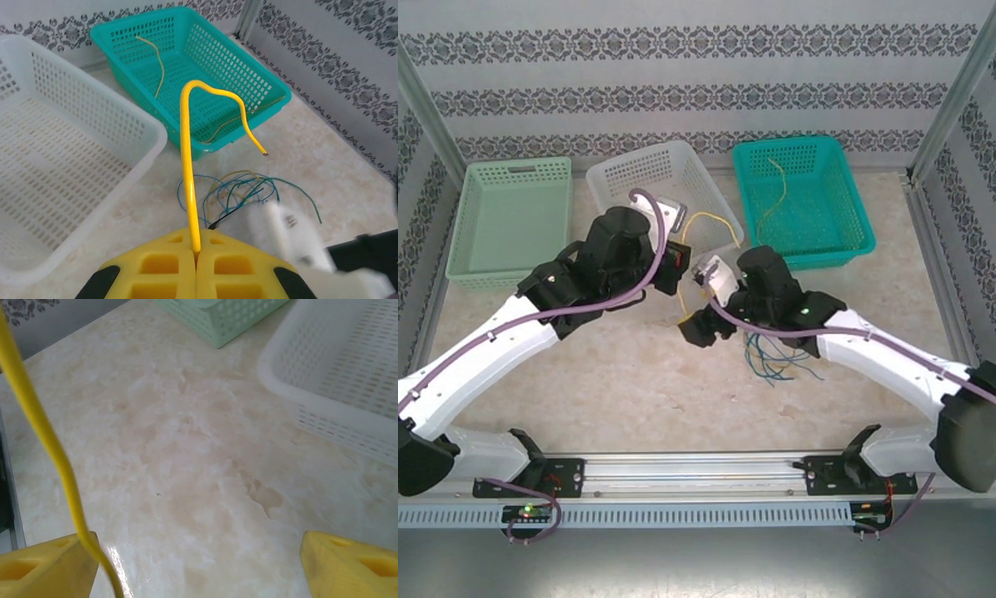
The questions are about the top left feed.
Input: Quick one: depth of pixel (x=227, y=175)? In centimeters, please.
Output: 47.0 centimeters
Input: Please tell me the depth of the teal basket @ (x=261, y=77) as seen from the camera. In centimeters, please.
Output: 51.1 centimeters
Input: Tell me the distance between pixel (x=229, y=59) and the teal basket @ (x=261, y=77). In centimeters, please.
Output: 8.9 centimeters
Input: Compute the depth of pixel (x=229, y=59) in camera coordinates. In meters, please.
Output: 0.550 meters
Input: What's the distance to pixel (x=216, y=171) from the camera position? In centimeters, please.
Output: 47.3 centimeters
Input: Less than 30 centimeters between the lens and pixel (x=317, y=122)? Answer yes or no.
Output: no
